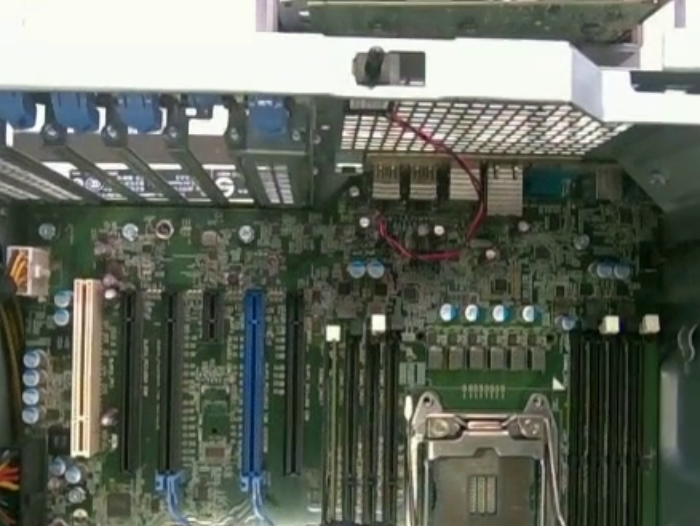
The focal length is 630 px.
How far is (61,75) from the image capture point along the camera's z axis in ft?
0.56

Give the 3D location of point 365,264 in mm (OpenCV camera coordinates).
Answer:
(8, 1, 323)

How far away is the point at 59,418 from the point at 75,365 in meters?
0.03

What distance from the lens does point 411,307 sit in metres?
0.32

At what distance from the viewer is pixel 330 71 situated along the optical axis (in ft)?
0.58

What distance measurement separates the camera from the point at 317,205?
1.071ft

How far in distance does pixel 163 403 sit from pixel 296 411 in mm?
67

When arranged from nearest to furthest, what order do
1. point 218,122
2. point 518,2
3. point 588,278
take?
point 218,122
point 518,2
point 588,278

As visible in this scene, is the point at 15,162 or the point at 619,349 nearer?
the point at 15,162

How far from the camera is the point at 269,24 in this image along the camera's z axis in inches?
12.15

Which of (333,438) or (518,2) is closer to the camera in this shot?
(518,2)

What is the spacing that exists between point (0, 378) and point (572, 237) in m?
0.30

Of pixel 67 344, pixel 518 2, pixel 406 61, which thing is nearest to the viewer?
pixel 406 61

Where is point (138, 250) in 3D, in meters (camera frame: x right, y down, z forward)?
(-0.108, -0.006, 0.319)

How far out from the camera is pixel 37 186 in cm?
27.5

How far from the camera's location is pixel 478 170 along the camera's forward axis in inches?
11.93

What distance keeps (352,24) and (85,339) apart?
195 mm

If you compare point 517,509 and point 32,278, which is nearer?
point 32,278

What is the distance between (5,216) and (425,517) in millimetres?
259

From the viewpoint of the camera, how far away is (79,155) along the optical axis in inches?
8.97

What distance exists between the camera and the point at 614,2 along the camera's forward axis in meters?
0.27

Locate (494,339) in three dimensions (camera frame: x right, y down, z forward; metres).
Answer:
(0.074, 0.040, 0.324)

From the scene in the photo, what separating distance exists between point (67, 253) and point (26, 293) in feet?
0.11
